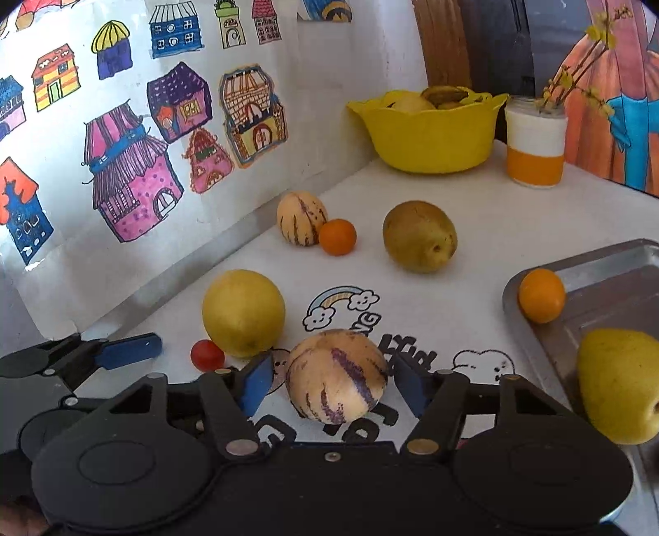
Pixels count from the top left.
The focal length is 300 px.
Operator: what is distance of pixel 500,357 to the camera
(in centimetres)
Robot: roughly 16.1 centimetres
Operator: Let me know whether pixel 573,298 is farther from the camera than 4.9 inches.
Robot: yes
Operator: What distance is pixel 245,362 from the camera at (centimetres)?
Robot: roughly 19.9 centimetres
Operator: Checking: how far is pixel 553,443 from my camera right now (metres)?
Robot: roughly 0.048 metres
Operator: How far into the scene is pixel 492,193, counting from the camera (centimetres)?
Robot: roughly 31.0 centimetres
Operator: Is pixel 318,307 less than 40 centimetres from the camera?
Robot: yes
